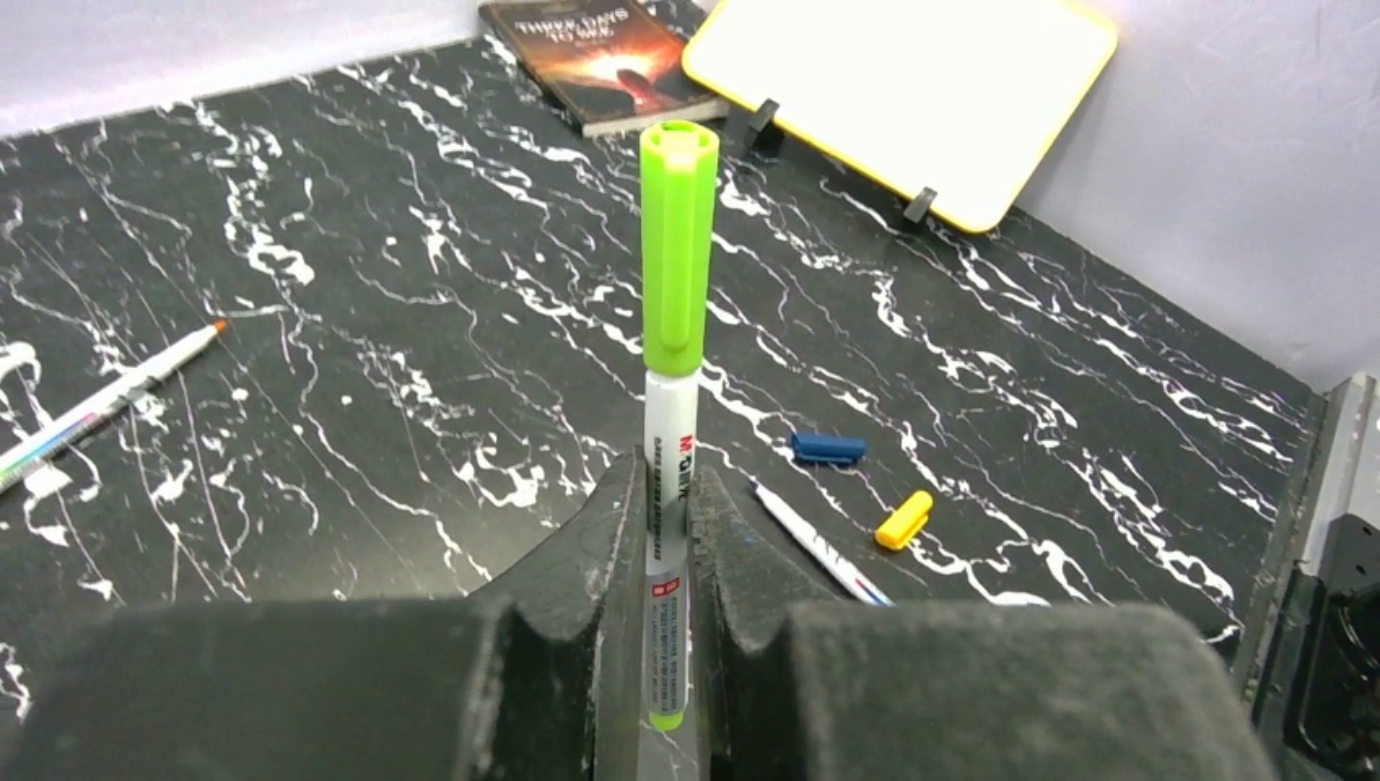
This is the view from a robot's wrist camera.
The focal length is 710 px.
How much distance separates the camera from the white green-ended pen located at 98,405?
12.3 inches
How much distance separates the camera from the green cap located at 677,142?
4.3 inches
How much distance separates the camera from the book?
24.5 inches
